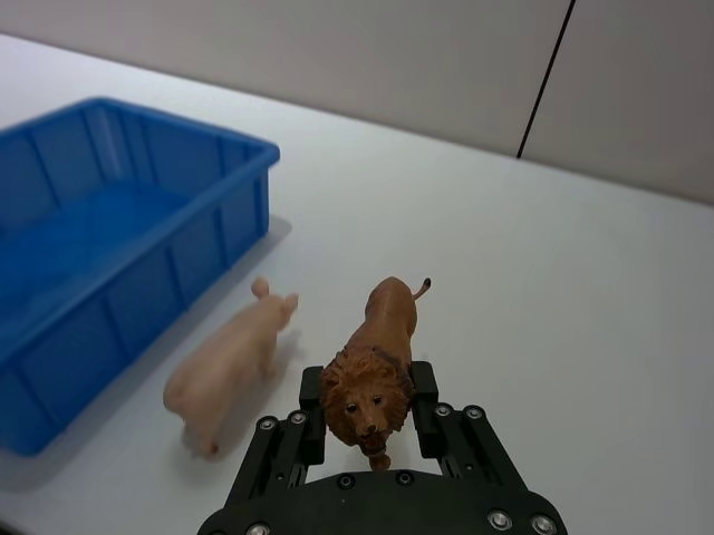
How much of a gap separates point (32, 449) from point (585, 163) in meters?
0.535

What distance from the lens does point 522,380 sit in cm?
27.0

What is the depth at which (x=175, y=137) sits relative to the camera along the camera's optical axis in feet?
1.142

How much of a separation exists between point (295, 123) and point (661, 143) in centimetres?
39.6

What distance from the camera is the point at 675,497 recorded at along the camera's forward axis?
0.731 feet

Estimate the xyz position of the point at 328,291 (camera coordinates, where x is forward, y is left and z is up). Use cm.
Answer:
(31.6, 1.9, -1.7)

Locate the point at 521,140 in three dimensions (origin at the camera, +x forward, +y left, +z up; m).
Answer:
(0.500, -0.190, 0.145)

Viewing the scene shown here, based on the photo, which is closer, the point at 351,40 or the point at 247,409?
the point at 247,409

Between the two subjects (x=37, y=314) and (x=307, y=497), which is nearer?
(x=307, y=497)

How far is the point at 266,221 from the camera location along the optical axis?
0.351 m

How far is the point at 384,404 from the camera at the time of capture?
14.9 centimetres

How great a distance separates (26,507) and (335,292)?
20.1 centimetres

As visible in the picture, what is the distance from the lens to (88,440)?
0.713ft

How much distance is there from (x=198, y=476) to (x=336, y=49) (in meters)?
0.475

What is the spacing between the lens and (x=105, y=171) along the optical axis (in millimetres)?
382

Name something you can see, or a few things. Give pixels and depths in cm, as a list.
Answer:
- reddish-brown animal (378,357): 15.9 cm

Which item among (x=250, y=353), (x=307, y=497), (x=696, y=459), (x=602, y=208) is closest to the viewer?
(x=307, y=497)

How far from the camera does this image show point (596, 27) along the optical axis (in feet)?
1.348
